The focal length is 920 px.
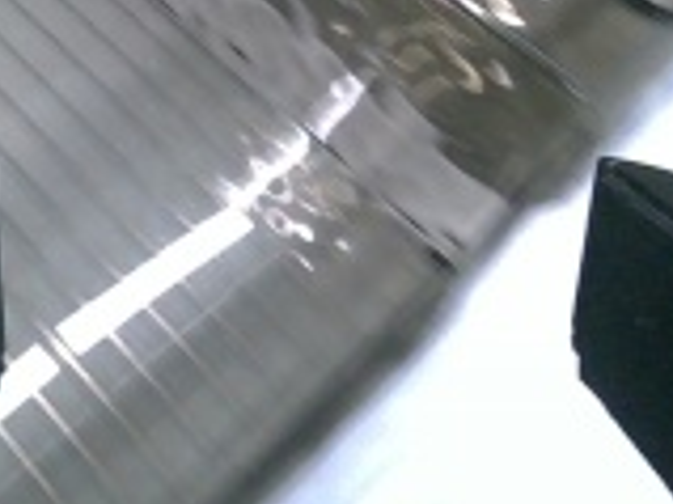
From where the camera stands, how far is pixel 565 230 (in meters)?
0.234

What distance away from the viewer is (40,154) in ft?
0.719

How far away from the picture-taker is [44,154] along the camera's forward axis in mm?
219

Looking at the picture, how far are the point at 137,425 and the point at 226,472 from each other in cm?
2.1

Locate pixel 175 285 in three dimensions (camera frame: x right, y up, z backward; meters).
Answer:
(-0.038, -0.008, -0.213)

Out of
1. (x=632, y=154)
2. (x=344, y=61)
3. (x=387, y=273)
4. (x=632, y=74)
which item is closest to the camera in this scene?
(x=632, y=74)

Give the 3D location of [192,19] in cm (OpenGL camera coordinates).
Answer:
(-3.8, 6.1, -23.3)

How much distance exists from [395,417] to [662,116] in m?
0.109

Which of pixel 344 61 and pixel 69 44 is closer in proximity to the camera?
pixel 344 61

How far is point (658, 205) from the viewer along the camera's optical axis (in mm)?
92

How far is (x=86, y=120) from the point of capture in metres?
0.225

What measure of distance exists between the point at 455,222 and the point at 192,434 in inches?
3.14

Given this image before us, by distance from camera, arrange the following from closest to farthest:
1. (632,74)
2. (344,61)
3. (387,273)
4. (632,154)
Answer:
(632,74) → (344,61) → (387,273) → (632,154)

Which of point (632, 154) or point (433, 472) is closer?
point (433, 472)

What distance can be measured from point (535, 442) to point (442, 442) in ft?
0.067

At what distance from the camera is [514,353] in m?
0.220

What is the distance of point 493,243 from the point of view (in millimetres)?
228

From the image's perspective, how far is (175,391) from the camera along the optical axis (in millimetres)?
203

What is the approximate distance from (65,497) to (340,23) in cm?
11.4

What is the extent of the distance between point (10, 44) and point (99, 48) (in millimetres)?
24

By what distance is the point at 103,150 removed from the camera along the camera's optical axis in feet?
0.730

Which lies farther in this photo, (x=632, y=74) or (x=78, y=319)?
(x=78, y=319)

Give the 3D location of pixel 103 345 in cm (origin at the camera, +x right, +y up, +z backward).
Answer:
(-5.3, -2.1, -20.4)
